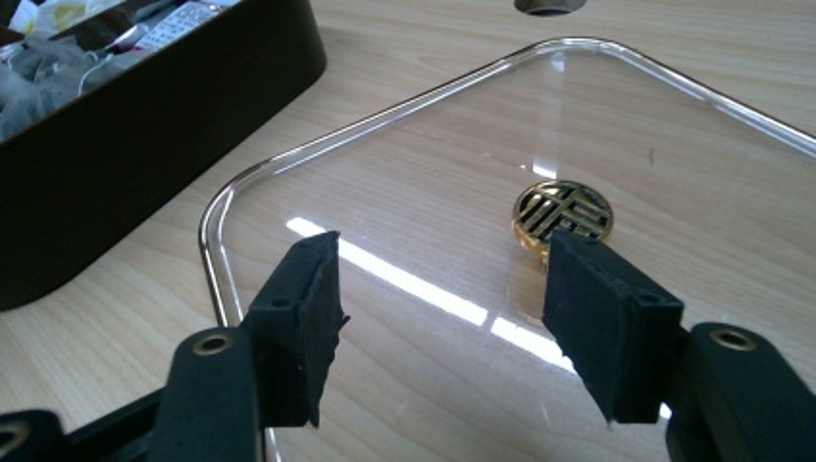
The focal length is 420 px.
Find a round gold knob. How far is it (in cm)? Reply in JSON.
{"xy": [562, 214], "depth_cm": 14.3}
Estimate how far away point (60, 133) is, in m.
0.171
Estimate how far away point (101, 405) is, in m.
0.154
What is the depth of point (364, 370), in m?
0.148
